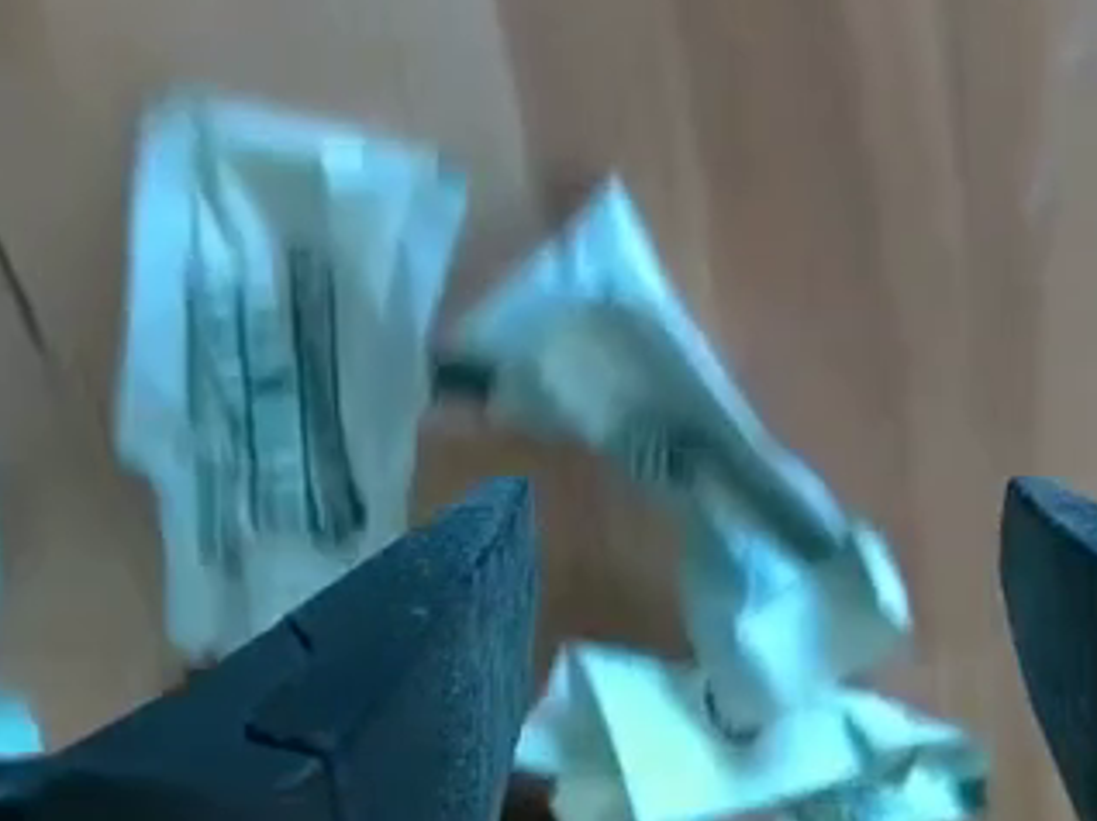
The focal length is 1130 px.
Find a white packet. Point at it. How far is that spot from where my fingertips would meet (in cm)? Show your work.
Where the fingertips would meet: at (788, 516), depth ≈ 10.9 cm
White packet: at (294, 208), depth ≈ 11.5 cm
Forward = object depth − fingertip depth = 11.5 − 10.9 = 0.6 cm
Right of the fingertips ≈ -5.0 cm
Down from the fingertips ≈ -3.0 cm
Total distance = √(forward² + right² + down²) = √(0.6² + (-5.0)² + (-3.0)²) = 5.9 cm
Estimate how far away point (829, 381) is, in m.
0.126
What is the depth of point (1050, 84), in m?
0.116
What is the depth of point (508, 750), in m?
0.095
